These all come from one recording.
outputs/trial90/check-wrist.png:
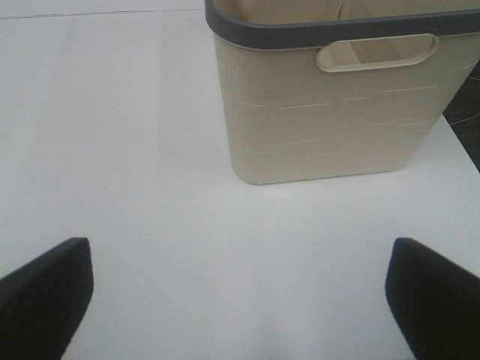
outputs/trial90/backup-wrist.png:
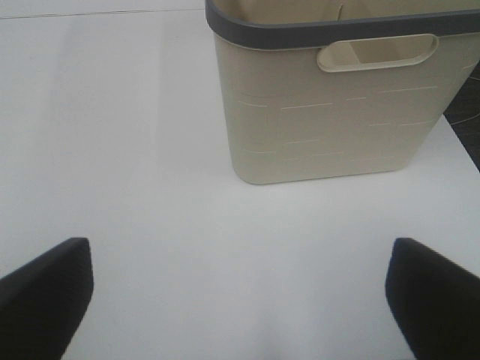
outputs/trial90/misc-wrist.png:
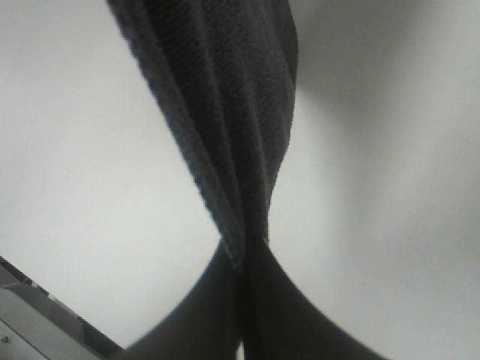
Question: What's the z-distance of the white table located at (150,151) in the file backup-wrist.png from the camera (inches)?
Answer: About 18.3 in

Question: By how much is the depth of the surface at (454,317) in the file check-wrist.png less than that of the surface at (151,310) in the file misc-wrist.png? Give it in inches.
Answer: 7.3 in

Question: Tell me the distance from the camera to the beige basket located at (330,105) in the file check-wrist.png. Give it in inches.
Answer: About 12.6 in

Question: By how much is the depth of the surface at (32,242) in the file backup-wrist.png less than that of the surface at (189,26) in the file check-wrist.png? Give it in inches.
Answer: 9.9 in

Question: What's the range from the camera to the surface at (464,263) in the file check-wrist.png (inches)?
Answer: About 14.7 in

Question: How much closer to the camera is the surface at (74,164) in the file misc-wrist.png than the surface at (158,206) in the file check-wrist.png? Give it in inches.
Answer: 4.5 in

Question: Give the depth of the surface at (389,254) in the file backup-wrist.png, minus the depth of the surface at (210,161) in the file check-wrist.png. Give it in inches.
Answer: -3.0 in

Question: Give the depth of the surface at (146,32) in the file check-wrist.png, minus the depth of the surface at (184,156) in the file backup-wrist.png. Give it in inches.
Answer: 6.7 in

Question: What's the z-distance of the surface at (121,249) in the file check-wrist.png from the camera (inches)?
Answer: About 15.1 in

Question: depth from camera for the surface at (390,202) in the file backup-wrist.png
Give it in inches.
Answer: About 16.4 in

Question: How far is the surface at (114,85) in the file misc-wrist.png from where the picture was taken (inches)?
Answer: About 11.8 in

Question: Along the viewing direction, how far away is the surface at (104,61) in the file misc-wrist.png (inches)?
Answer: About 12.0 in

